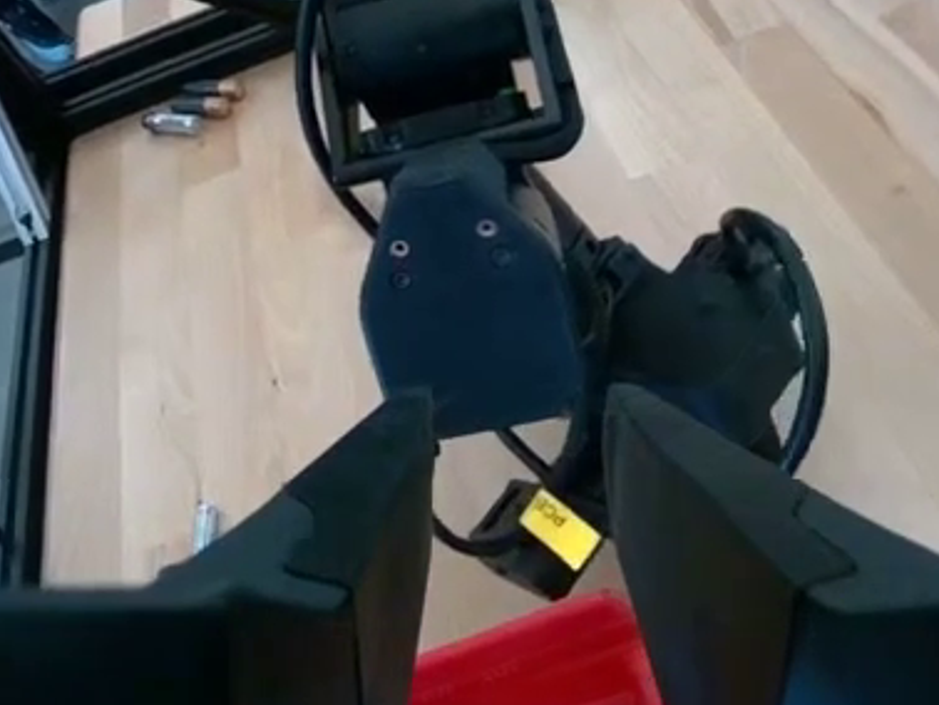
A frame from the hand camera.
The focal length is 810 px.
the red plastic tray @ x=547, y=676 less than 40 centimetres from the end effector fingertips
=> Yes
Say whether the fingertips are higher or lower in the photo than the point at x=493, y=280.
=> Lower
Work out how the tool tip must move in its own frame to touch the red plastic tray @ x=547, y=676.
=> 2.5 centimetres to the right, 17.9 centimetres down and 12.7 centimetres forward
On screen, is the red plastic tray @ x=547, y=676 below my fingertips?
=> Yes
